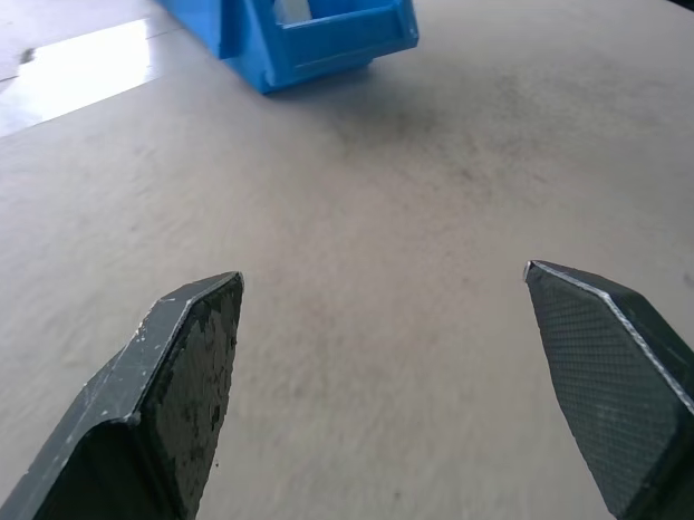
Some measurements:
(1) Taking depth into account, what's the distance between the surface at (451,485) and the surface at (151,194)?
Solution: 17.2 cm
(2) What distance separates the surface at (129,257) from the camera?
Solution: 17.6 cm
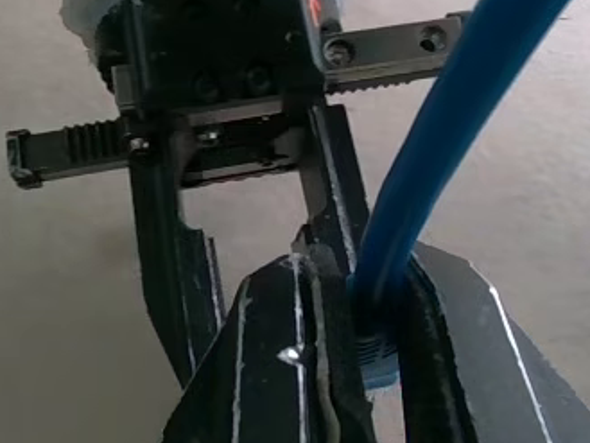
(3) Taking depth into account, what's the distance between the surface at (381,243) and the surface at (511,239)?
Solution: 12.2 cm
(4) What distance separates the surface at (494,95) from the camera?
Solution: 6.1 cm
